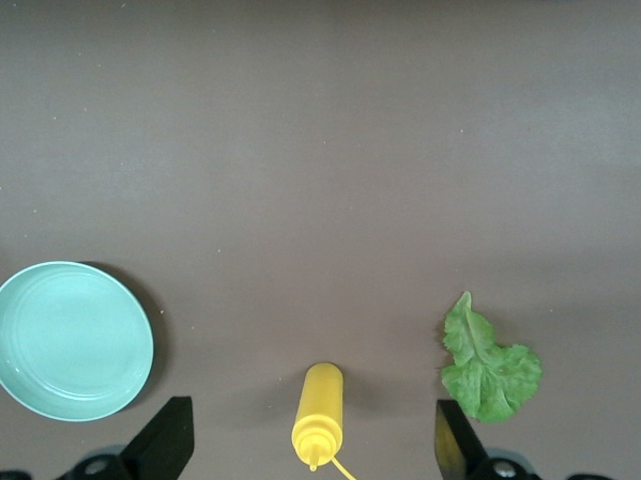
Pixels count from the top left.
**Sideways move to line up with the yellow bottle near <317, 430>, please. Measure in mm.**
Close to 12 mm to the left.

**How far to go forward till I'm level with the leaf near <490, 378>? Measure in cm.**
33.1 cm.

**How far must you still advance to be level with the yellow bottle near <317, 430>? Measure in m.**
0.197 m ahead.

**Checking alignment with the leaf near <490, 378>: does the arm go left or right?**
Right!

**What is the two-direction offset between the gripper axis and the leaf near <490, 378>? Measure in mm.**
The gripper should go 194 mm to the right and 129 mm down.

